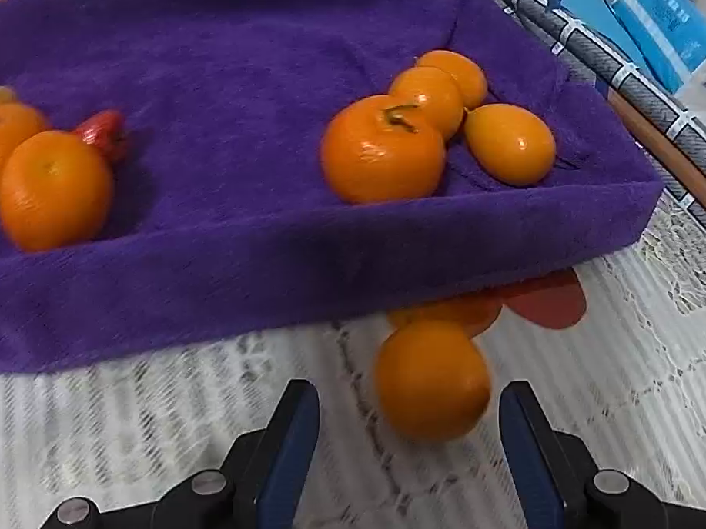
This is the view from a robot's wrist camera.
From the viewpoint of this photo, the purple fleece cloth is 20 centimetres away.
The range from the camera to the orange at (431, 378) is 11 centimetres.
The orange at (431, 378) measures 3 centimetres across.
A string stretched from the orange at (431, 378) to the purple fleece cloth at (225, 66) would measure 18 centimetres.
